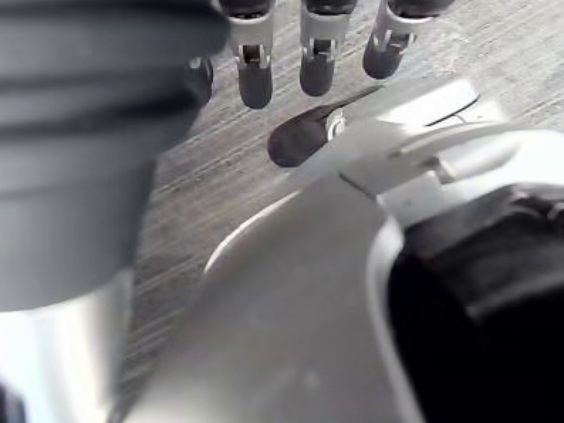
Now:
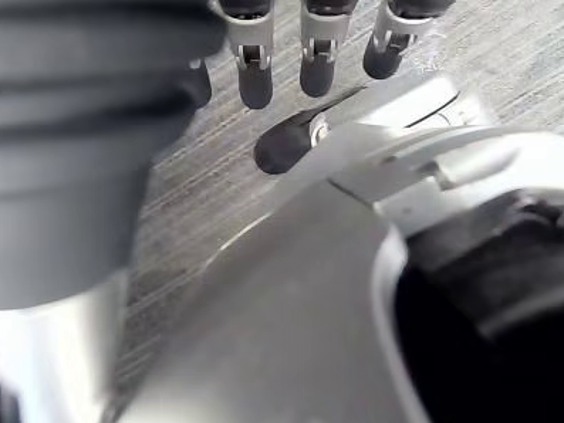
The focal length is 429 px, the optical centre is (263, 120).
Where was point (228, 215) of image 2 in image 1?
[237, 204]
